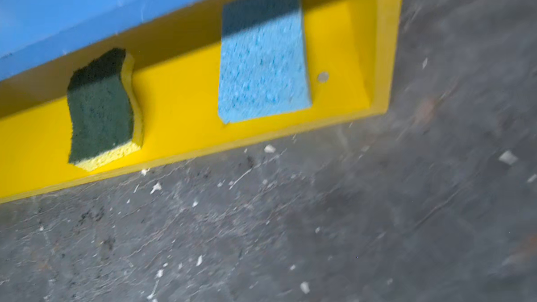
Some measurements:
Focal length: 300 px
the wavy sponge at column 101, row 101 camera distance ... 28.6 cm.
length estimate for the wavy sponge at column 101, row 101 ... 10.9 cm.
